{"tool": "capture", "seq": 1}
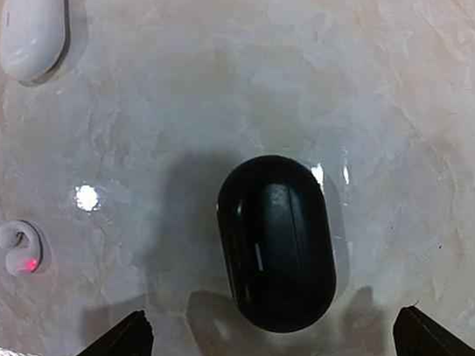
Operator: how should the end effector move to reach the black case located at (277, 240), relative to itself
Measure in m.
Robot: You'd move 0.002 meters right, 0.027 meters up and 0.017 meters forward.
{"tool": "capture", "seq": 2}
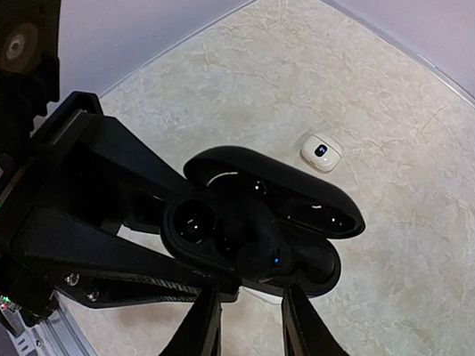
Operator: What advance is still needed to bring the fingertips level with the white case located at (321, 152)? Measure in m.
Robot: Around 0.293 meters forward.
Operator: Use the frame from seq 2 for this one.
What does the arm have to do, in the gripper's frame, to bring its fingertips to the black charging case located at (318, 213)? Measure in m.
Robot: Head 0.023 meters right, 0.023 meters up and 0.017 meters forward.
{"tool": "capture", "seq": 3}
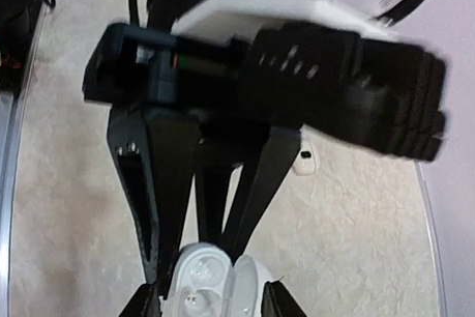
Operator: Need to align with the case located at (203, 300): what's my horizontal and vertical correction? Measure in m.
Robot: Go 0.002 meters left and 0.032 meters down.
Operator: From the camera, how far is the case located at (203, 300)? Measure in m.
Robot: Depth: 0.126 meters.
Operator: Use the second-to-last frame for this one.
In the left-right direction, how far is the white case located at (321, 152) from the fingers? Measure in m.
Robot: About 0.101 meters right, I think.
